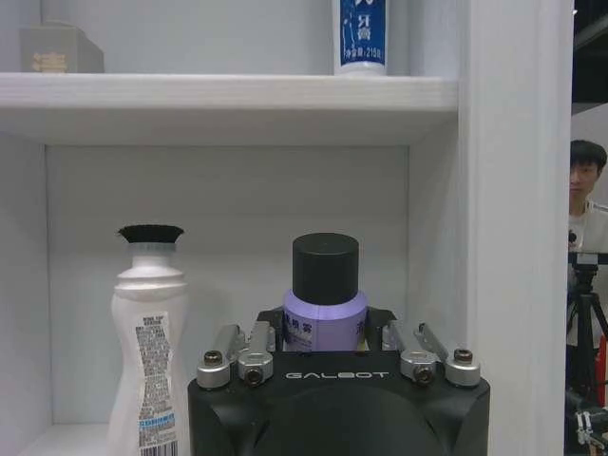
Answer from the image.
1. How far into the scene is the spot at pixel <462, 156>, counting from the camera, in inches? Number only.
7.2
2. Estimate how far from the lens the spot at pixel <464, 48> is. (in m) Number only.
0.175
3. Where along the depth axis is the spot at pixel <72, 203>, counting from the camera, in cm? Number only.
27.0
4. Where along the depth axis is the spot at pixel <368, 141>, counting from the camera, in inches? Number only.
10.0
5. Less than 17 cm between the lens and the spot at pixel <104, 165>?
no
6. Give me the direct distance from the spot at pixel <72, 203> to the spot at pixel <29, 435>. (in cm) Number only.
15.9
